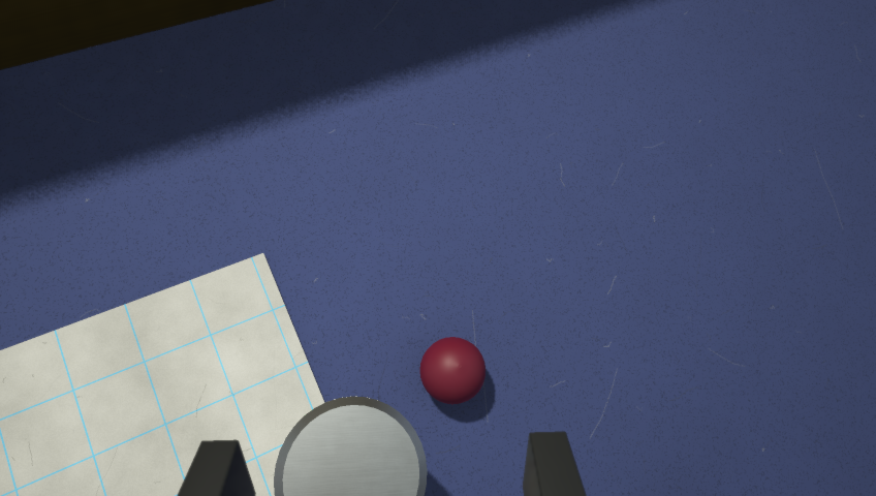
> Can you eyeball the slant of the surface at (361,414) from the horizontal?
0°
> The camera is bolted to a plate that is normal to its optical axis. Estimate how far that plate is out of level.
21°
